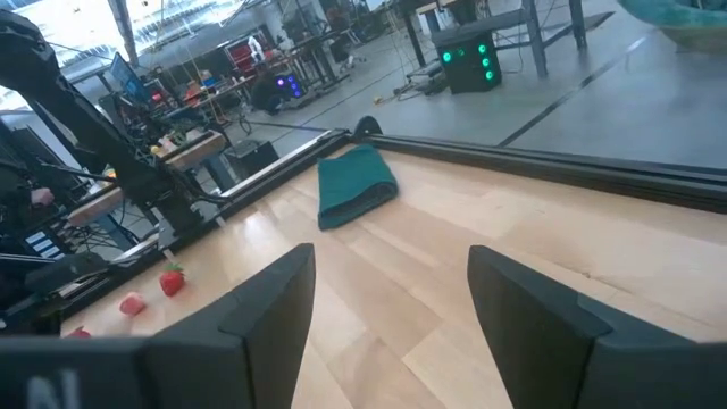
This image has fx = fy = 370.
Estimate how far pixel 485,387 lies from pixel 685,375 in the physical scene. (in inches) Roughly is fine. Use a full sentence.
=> In the real scene, pixel 685,375 and pixel 485,387 are separated by 9 inches, point to point.
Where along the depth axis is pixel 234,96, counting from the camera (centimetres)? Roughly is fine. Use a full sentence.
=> Pixel 234,96 is at a depth of 450 centimetres.
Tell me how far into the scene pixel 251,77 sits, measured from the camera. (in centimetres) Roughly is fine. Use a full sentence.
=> In this image, the depth of pixel 251,77 is roughly 452 centimetres.
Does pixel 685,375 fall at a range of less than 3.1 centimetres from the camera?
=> no
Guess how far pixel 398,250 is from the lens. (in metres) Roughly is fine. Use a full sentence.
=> The depth of pixel 398,250 is 0.40 metres.
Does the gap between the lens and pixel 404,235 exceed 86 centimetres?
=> no
